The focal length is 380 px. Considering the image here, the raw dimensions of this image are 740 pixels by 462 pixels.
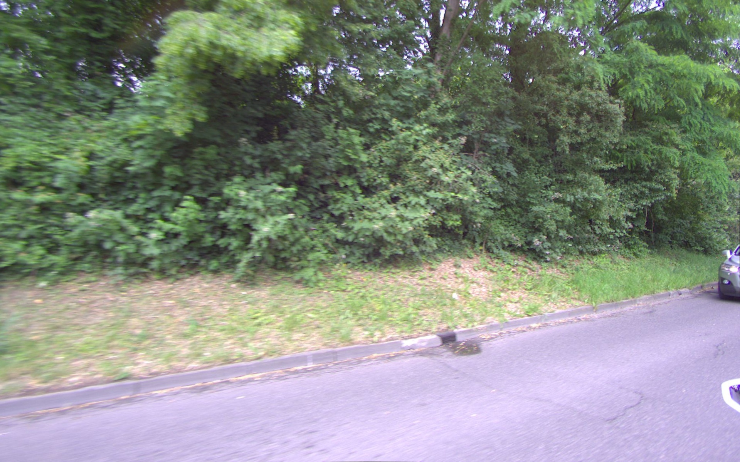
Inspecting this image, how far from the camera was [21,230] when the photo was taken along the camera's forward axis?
4613mm

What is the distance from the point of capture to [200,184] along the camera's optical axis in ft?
17.9

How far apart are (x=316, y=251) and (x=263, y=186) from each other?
1.53 metres

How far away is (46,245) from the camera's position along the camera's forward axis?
16.0 ft

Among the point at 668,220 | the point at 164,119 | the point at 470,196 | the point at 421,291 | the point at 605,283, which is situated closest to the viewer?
the point at 164,119

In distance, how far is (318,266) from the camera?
662cm

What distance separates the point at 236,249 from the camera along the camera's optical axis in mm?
5685

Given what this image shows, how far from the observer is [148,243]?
16.6 feet

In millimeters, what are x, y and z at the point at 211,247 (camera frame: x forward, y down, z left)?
(5898, 204, 2509)

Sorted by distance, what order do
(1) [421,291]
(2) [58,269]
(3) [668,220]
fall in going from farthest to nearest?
(3) [668,220], (1) [421,291], (2) [58,269]

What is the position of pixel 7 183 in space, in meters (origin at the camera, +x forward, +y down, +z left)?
(4.85, -0.61, 4.68)

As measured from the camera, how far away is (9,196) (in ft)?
15.2

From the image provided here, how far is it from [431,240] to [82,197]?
6129 millimetres

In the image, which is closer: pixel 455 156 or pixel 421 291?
pixel 421 291

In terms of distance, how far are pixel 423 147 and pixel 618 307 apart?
5457mm

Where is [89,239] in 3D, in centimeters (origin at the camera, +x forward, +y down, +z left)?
(497, 7, 371)

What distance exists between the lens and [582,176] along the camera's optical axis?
34.1 feet

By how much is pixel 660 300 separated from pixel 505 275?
4209 millimetres

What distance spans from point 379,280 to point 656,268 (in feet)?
32.1

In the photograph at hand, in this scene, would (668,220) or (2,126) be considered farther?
(668,220)

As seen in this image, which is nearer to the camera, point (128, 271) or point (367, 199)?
point (128, 271)

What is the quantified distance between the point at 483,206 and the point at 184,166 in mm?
6197

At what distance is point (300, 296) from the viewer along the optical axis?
5716mm
